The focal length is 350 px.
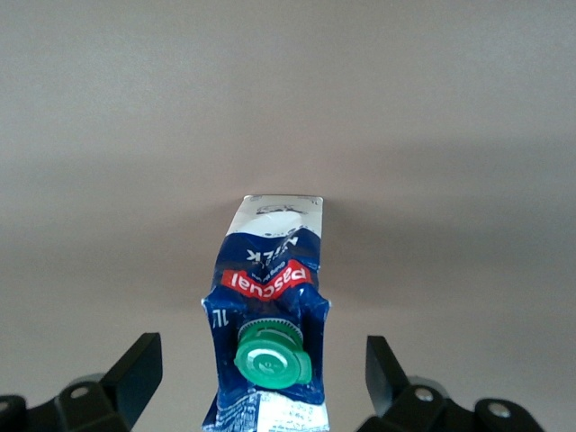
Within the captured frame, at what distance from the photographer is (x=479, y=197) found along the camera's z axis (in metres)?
0.319

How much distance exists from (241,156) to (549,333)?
14.33 inches

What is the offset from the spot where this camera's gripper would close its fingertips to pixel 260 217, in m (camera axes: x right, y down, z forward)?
(-0.010, -0.060, 0.083)

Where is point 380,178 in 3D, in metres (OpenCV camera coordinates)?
(0.083, -0.036, 0.319)

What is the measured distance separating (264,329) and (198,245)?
0.215 meters

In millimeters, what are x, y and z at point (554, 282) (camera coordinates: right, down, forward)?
(262, 64, 342)

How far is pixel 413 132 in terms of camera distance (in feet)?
1.000

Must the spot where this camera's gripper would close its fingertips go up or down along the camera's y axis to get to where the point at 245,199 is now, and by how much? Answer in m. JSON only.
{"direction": "up", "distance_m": 0.076}

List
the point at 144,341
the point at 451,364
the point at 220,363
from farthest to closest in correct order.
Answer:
the point at 451,364 > the point at 220,363 > the point at 144,341

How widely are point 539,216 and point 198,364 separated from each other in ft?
1.269

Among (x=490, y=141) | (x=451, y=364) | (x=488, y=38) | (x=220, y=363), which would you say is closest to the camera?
(x=220, y=363)

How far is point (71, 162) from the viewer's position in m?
0.332

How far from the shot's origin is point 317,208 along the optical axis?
28.5 centimetres

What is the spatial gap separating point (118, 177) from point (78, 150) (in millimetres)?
44

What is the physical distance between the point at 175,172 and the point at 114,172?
0.060 meters

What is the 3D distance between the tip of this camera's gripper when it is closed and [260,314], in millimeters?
17

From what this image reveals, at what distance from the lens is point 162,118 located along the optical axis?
313mm

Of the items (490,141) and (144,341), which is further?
(490,141)

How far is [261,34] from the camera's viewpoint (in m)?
0.287

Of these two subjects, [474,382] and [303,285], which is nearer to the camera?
[303,285]

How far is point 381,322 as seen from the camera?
1.205 ft

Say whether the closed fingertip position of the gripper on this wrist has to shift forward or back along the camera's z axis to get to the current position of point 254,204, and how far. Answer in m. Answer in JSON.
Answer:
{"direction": "forward", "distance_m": 0.126}

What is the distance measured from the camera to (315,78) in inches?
11.63

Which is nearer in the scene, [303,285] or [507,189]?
[303,285]

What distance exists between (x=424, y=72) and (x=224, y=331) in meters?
0.259

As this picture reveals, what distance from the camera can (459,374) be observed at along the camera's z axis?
38.3 cm

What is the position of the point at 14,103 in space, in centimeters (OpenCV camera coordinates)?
(-25.3, -10.5, 31.7)
